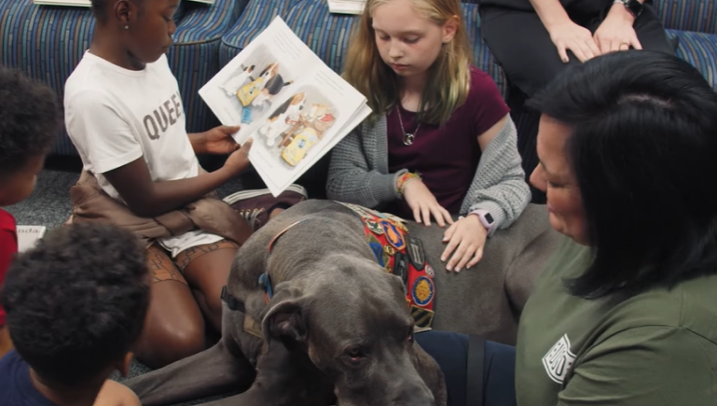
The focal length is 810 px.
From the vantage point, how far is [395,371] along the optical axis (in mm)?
1525

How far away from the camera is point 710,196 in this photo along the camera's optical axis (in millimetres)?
1085

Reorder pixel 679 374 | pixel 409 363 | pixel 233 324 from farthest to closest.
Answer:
pixel 233 324 > pixel 409 363 > pixel 679 374

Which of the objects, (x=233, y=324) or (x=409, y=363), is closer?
(x=409, y=363)

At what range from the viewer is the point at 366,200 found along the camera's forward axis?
88.4 inches

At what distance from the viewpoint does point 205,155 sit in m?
2.85

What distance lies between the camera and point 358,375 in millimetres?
1536

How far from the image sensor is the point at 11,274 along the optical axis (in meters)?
1.16

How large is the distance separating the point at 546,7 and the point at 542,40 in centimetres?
11

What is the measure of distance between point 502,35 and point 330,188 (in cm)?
81

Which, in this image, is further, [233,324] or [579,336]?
[233,324]

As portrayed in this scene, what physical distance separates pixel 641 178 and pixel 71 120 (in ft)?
4.49

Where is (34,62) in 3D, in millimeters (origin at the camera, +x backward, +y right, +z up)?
(-2676, -1078, 469)

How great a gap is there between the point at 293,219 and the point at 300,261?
0.81ft

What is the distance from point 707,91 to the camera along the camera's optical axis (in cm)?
108

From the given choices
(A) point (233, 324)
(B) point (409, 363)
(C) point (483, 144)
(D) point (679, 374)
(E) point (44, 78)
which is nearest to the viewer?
(D) point (679, 374)

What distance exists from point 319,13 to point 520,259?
1.16 m

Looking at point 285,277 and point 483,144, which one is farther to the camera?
point 483,144

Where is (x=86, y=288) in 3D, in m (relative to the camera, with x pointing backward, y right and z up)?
(-1.13, -0.38, -0.12)

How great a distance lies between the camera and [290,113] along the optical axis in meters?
2.28

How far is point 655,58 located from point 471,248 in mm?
973

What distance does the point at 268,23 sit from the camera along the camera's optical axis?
2757 millimetres

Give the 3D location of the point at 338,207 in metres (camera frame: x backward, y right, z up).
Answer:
(-1.99, -0.05, -0.01)
